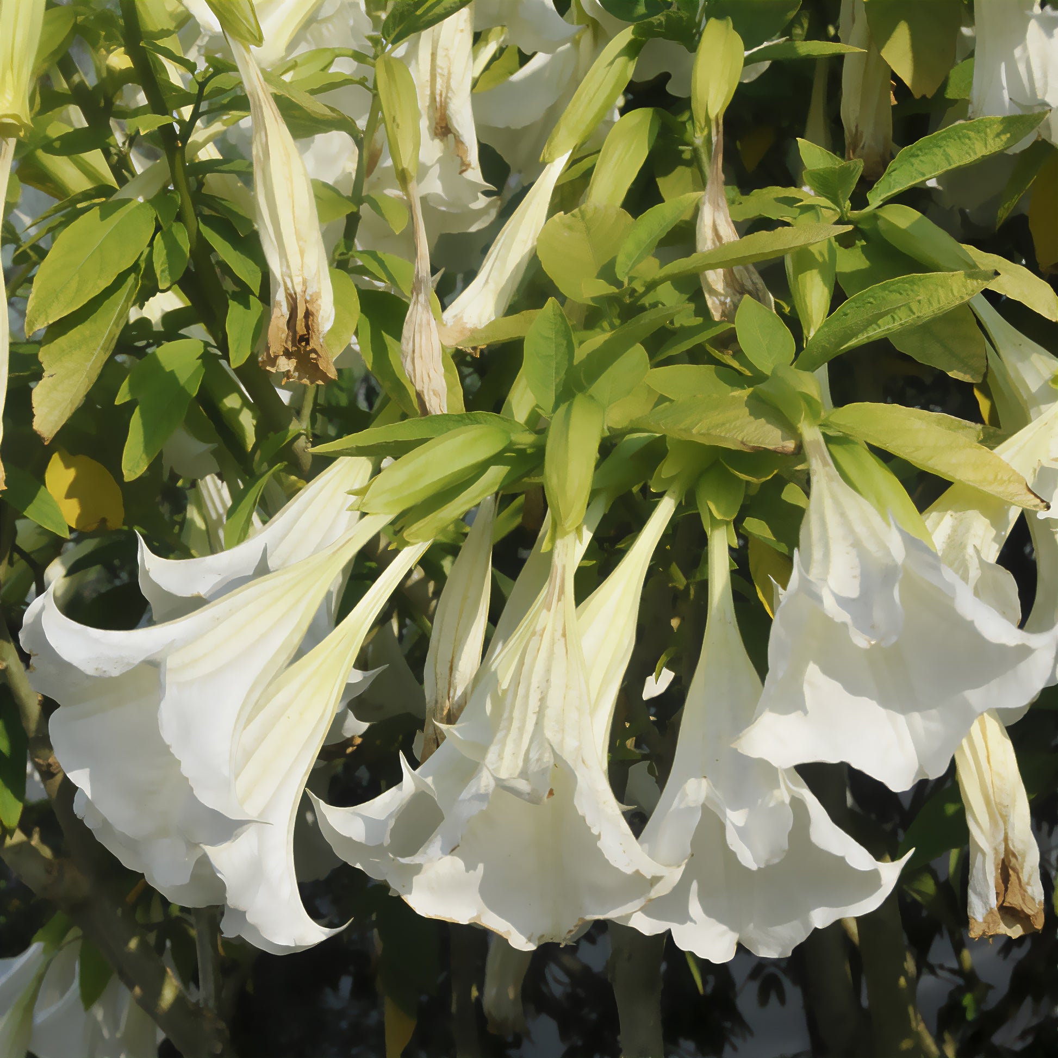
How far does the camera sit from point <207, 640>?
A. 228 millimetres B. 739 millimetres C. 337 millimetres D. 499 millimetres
B
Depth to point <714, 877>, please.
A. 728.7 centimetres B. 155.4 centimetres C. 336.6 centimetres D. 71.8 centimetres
D
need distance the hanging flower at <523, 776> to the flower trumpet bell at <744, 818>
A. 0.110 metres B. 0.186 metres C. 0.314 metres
A
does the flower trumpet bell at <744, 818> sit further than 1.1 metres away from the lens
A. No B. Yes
A
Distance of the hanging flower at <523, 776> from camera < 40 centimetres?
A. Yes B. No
B
